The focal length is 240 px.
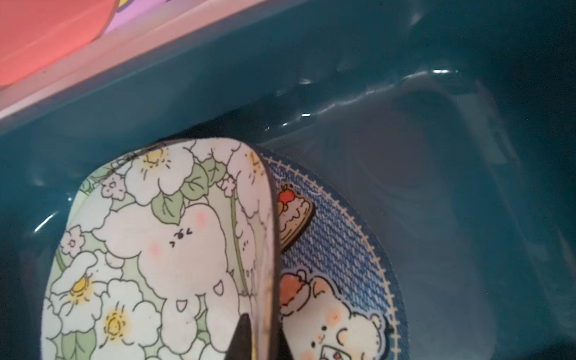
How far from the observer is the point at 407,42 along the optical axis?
0.454 feet

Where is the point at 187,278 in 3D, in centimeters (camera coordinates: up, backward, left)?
(-4.7, -11.5, 5.2)

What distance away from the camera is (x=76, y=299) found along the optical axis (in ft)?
0.393

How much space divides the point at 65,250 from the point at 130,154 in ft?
0.217

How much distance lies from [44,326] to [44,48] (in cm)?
21.1

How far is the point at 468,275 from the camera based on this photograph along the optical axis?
14.5 centimetres

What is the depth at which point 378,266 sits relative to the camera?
0.377 feet

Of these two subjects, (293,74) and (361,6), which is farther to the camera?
(293,74)

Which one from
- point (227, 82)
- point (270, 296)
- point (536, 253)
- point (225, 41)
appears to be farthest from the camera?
point (536, 253)

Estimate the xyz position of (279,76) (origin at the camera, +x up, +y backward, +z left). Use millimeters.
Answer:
(52, -130, 5)

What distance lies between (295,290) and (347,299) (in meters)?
0.024

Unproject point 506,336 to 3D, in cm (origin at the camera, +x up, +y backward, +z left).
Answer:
(-7.9, -14.0, -11.7)

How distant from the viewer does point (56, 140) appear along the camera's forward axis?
0.111 meters

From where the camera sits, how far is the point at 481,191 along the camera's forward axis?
0.490 feet

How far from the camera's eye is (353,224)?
119 millimetres

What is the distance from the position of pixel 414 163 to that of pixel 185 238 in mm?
140

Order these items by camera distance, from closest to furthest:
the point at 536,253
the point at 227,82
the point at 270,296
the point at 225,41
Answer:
the point at 270,296 < the point at 225,41 < the point at 227,82 < the point at 536,253

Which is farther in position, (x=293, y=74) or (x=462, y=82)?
(x=462, y=82)

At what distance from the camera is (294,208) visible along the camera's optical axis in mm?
119

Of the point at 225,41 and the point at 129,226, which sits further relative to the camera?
the point at 129,226

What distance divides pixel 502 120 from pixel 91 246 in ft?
0.799

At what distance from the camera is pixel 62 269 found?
12.4cm

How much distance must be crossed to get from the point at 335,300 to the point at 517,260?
0.357 ft
